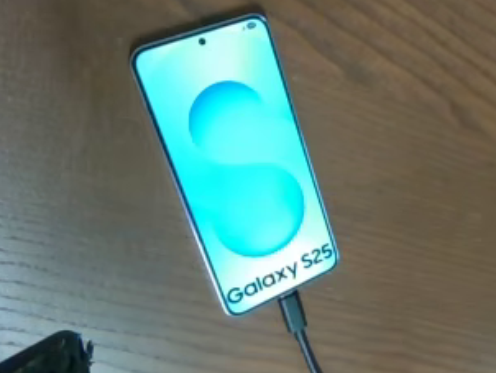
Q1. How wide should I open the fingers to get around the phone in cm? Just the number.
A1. 6.9

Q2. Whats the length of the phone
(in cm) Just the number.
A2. 14.3

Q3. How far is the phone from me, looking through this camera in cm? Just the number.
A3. 25.6

